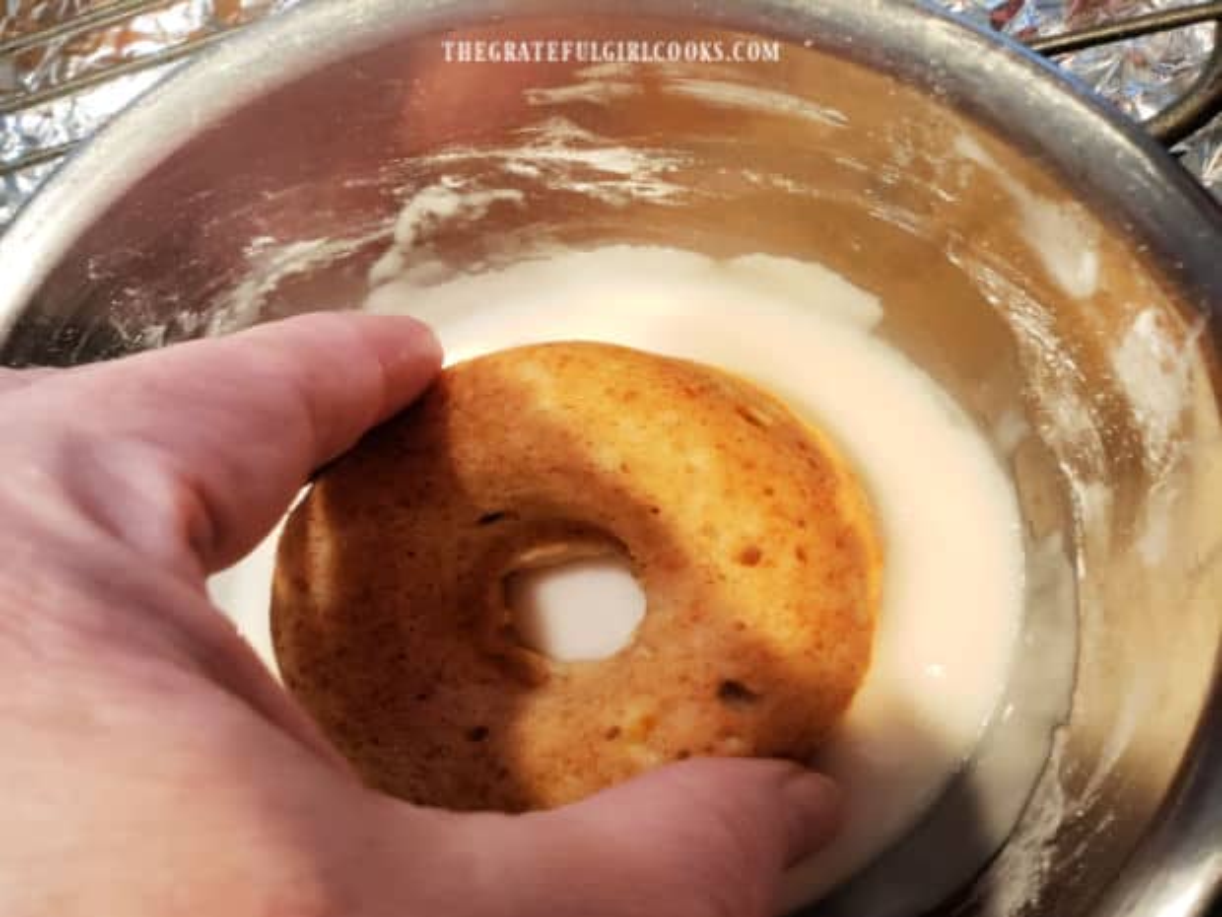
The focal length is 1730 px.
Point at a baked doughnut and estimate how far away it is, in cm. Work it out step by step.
Location: (556, 497)
Opposite edges: (272, 622), (876, 539)
Apparent span = sqrt((876 - 272)^2 + (622 - 539)^2) = 610 px
Physical span ≈ 7.9 cm
Depth = focal length * physical span / apparent span = 1730 * 7.9 / 610 = 22.4 cm
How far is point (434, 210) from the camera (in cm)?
25.6
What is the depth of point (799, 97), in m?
0.23
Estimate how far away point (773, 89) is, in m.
0.23
